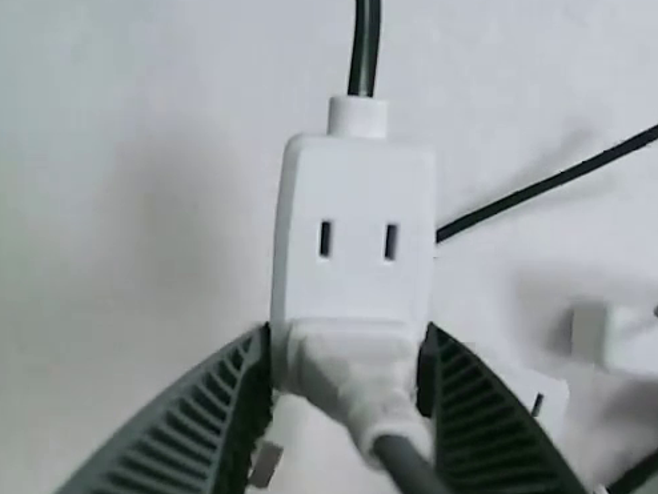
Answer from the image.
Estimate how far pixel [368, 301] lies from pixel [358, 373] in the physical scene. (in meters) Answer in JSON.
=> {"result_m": 0.018}
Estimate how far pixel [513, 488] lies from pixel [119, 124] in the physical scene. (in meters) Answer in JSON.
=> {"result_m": 0.193}
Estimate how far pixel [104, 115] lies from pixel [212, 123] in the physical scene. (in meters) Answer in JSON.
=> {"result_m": 0.041}
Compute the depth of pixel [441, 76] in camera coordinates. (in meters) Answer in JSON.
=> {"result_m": 0.219}
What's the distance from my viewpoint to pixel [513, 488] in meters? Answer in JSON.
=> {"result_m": 0.084}
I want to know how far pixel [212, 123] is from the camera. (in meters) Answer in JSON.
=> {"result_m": 0.223}
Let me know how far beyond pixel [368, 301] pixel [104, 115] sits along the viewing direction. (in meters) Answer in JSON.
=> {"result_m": 0.119}
